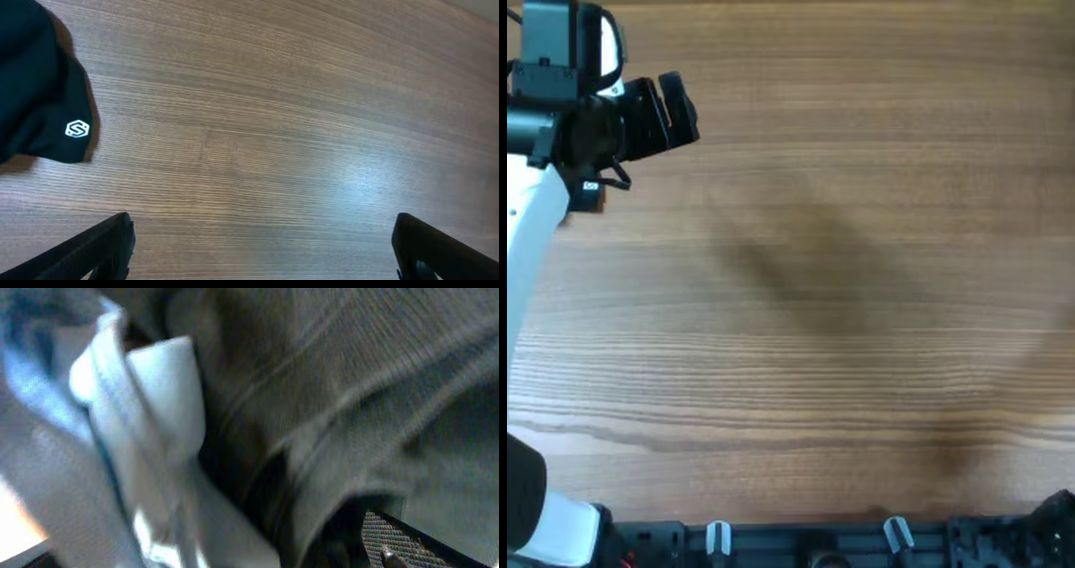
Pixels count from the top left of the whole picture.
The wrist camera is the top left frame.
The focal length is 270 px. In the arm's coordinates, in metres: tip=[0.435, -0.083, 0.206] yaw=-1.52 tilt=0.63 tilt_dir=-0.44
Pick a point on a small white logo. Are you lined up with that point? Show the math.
Small white logo: at (78, 130)
Going straight down, the gripper lands at: (200, 178)
Gap right in the picture ≈ -0.117 m
Gap up in the picture ≈ 0.048 m
Picture right, in the arm's axes = (cos(yaw), sin(yaw)) = (cos(-1.52), sin(-1.52)) = (0.051, -0.999)
Picture up, in the arm's axes = (-sin(yaw), cos(yaw)) = (0.999, 0.051)
Move = gap right * picture right + gap up * picture up = -0.117 * (0.051, -0.999) + 0.048 * (0.999, 0.051) = (0.042, 0.119) m
Target = tip + move = (0.435, -0.083) + (0.042, 0.119) = (0.477, 0.036) m
Length of the move = sqrt(0.042^2 + 0.119^2) = 0.126 m
Lined up (within 0.02 m)? 0.126 >= 0.02, so no
